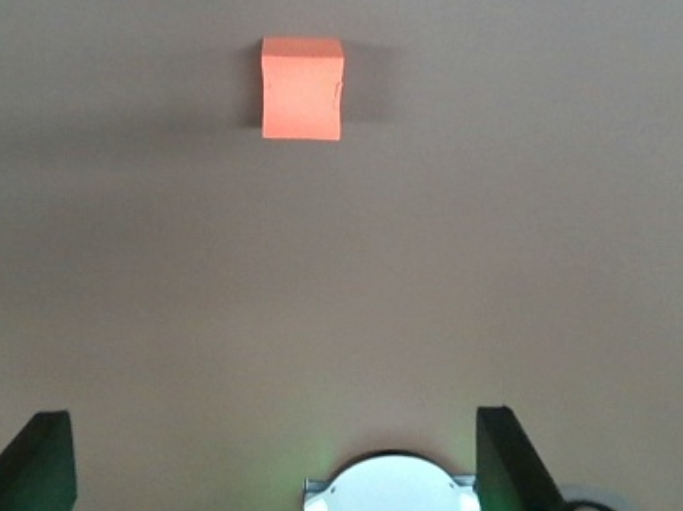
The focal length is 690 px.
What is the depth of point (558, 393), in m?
0.691
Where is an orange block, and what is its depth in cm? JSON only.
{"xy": [303, 69], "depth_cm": 49.7}
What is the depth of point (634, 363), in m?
0.676
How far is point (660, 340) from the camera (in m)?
0.665
